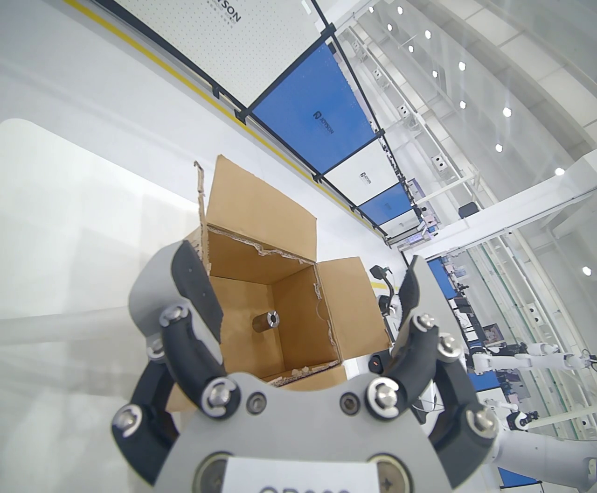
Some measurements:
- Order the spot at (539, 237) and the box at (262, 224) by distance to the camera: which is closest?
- The box at (262, 224).
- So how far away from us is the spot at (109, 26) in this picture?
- 144.6 cm.
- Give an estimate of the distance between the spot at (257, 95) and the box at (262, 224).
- 228.7 cm.
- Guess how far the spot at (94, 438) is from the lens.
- 24.6 cm.
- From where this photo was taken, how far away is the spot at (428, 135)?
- 517.1 cm.
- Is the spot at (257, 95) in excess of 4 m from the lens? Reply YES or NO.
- NO.
